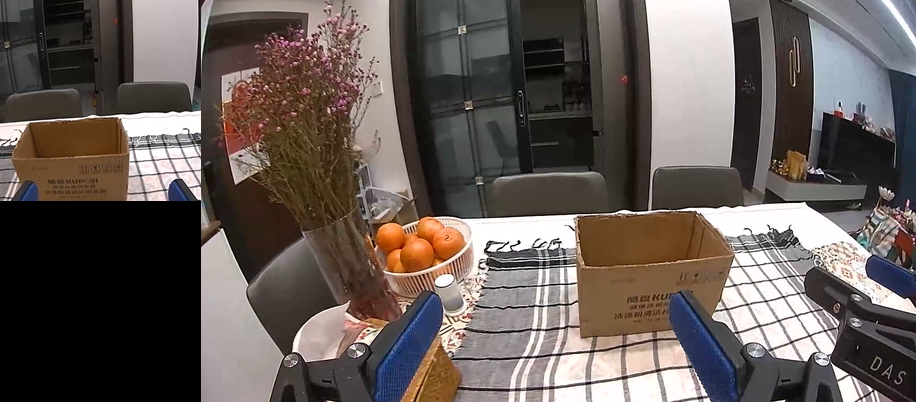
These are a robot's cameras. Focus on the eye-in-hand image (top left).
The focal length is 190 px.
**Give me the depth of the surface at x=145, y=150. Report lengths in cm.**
57.7 cm

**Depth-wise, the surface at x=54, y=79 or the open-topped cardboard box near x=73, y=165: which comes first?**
The open-topped cardboard box near x=73, y=165

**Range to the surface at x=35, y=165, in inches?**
13.3 in

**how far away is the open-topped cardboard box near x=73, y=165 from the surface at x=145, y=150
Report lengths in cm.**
30.9 cm

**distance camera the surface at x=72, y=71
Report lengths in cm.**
356.2 cm

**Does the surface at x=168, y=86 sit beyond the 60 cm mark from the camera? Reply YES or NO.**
YES

